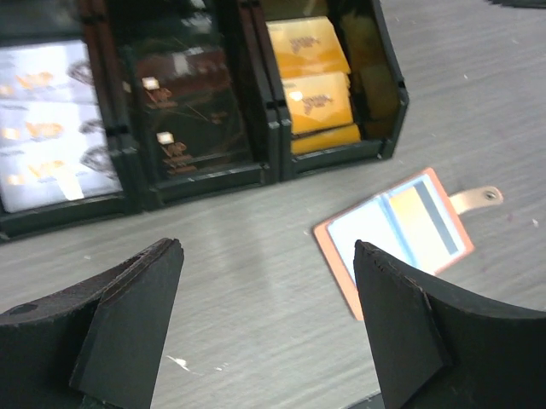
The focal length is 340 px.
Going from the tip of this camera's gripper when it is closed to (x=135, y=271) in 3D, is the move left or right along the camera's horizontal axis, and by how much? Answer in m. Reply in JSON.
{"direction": "left", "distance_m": 0.038}

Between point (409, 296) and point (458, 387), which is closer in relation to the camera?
point (458, 387)

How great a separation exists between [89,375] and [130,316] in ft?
0.074

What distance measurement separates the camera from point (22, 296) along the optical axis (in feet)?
0.924

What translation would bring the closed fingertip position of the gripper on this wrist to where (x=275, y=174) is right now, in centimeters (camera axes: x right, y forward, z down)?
(0.4, 14.7, -4.7)

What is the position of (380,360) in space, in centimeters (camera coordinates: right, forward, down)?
(3.6, 11.2, 5.2)

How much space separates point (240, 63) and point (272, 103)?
0.065 metres

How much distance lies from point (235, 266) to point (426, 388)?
251mm

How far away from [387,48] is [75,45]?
0.278m

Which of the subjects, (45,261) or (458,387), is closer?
(458,387)

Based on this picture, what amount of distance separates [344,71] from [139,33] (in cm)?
20.3

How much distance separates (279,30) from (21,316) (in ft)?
1.139

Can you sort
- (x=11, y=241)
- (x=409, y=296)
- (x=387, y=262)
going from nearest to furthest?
(x=409, y=296) < (x=387, y=262) < (x=11, y=241)

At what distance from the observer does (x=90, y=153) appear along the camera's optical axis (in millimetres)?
284

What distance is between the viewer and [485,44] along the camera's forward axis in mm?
414

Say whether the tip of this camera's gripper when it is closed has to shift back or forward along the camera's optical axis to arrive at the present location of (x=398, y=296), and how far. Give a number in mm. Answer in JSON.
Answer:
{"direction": "back", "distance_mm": 53}

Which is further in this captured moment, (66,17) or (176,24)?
(176,24)

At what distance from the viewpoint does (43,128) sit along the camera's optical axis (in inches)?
10.93

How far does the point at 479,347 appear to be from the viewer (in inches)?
2.36

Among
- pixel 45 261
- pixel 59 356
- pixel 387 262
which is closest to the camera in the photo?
pixel 59 356

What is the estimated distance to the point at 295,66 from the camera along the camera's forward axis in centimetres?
33.9

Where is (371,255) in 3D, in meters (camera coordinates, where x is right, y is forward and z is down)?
(0.036, 0.122, 0.018)

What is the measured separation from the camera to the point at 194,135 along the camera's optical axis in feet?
1.036

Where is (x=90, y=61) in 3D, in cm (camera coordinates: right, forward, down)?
(-13.4, 24.2, -10.6)

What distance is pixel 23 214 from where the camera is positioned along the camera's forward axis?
9.86 inches

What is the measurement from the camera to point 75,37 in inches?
11.67

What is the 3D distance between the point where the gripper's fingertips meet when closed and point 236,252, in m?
0.177
